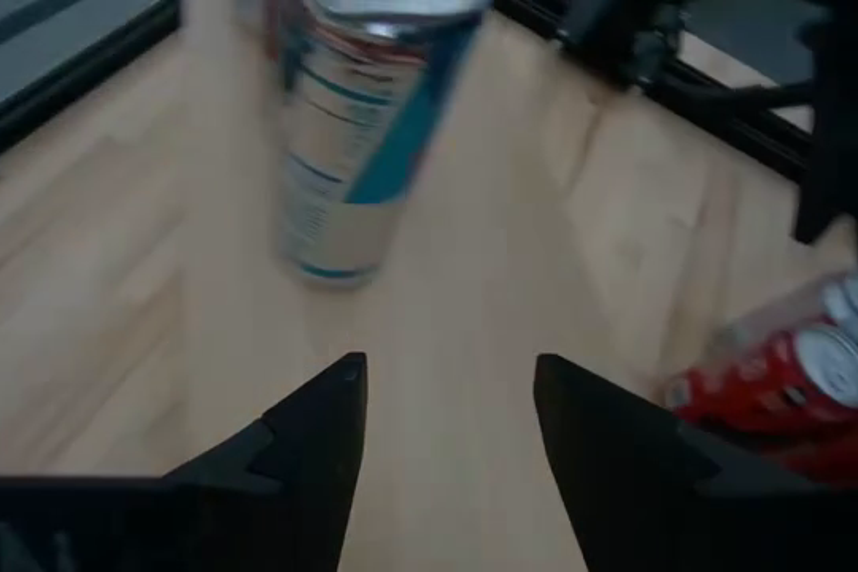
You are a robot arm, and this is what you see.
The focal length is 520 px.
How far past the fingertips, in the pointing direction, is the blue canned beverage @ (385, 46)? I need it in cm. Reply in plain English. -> The axial distance from the jaws to the blue canned beverage @ (385, 46) is 11.5 centimetres.
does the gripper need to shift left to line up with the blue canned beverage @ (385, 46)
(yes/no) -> Yes
